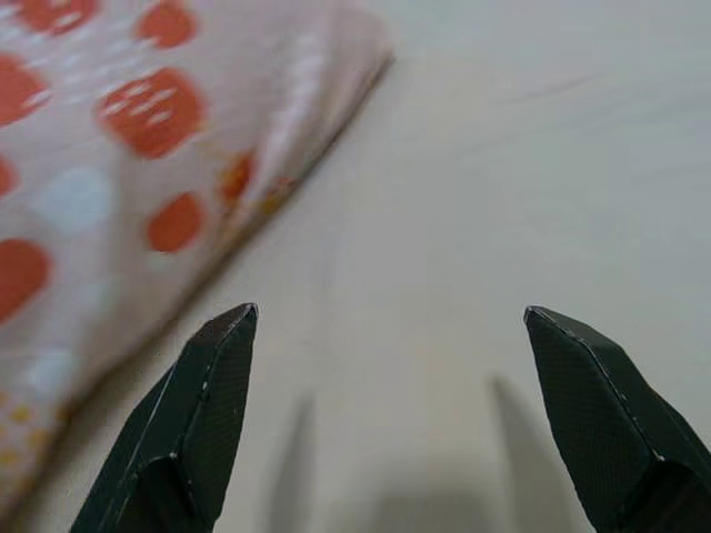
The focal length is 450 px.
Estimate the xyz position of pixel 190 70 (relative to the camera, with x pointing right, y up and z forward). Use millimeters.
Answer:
(-88, 102, 240)

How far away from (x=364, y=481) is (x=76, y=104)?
20.9 centimetres

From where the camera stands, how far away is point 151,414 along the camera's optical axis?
0.238 feet

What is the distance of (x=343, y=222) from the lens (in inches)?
11.00

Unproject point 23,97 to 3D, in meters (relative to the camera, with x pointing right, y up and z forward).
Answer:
(-0.151, 0.075, 0.205)

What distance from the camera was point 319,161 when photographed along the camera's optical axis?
0.34 m

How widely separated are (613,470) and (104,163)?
0.22 m

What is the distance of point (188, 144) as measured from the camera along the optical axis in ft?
0.77

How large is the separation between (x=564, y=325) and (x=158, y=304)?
20.1 cm

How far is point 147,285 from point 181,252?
0.085ft

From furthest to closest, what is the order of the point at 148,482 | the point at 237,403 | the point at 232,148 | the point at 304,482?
the point at 232,148 > the point at 304,482 > the point at 237,403 > the point at 148,482

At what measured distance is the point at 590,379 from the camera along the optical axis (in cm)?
8.2

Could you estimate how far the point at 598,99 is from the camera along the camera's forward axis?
26.6cm

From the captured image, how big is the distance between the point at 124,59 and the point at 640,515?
0.26m

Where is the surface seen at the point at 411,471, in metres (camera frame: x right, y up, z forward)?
(0.020, -0.074, 0.158)

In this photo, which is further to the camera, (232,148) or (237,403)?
(232,148)

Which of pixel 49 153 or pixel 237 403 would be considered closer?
pixel 237 403

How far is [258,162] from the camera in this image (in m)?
0.28

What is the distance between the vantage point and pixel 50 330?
0.19 meters

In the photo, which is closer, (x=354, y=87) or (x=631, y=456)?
(x=631, y=456)

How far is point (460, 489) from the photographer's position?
14.8cm

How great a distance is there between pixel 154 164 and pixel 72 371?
0.10m

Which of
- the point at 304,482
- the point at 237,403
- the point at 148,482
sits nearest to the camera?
the point at 148,482
